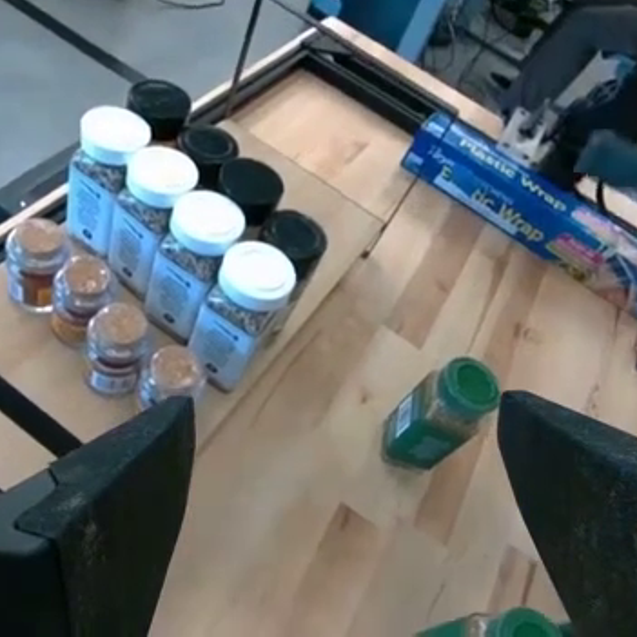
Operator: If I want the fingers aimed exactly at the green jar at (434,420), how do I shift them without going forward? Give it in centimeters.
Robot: right 9.4 and down 15.8
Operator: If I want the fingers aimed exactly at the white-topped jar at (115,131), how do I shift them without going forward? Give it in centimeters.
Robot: left 12.4 and up 3.7
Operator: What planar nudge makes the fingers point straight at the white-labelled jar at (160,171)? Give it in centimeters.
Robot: left 9.2 and up 1.4
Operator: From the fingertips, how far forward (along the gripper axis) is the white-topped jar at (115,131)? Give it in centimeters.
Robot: 30.5
